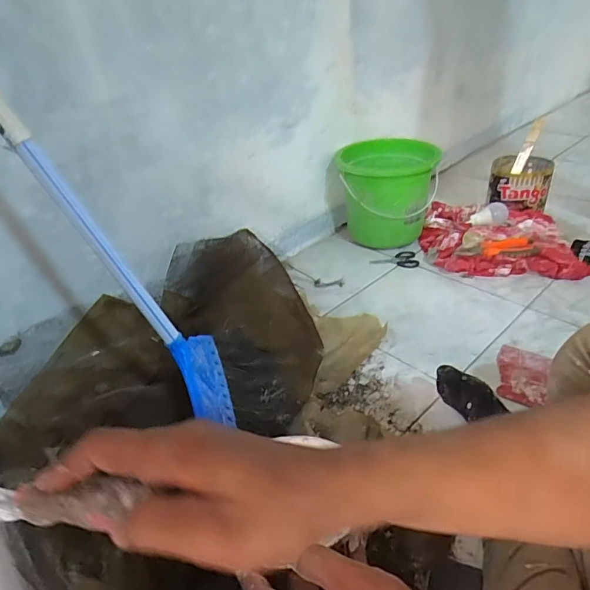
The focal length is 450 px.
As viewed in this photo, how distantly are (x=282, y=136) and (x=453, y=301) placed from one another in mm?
556

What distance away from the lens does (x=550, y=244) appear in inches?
43.98

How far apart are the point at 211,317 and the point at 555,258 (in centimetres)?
82.5

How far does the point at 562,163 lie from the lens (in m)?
1.81

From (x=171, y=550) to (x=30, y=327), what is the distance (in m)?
0.73

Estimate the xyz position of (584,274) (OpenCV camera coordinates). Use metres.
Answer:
(0.677, -0.047, 1.054)

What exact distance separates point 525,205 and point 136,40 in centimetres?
104.7

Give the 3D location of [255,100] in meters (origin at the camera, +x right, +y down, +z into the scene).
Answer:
(-0.086, -0.429, 0.996)

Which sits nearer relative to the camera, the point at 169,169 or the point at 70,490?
the point at 70,490

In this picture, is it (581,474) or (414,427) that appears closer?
(581,474)

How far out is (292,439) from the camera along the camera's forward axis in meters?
0.50

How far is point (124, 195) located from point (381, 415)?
60.3 cm

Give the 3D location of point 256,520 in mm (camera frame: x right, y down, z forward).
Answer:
(-18, 108, 216)

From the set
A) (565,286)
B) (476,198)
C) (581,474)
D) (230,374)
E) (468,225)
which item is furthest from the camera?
(476,198)

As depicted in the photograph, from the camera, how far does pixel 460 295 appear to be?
102.3 centimetres

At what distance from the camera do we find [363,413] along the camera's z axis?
0.75m

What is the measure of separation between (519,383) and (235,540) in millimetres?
707

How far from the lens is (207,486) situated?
0.722 ft

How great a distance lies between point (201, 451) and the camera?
23.4cm

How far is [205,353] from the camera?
632 mm

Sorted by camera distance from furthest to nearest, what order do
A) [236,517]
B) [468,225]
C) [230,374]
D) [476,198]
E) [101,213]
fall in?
[476,198] > [468,225] > [101,213] > [230,374] > [236,517]

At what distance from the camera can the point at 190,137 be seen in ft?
3.02

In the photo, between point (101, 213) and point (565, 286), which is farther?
point (565, 286)
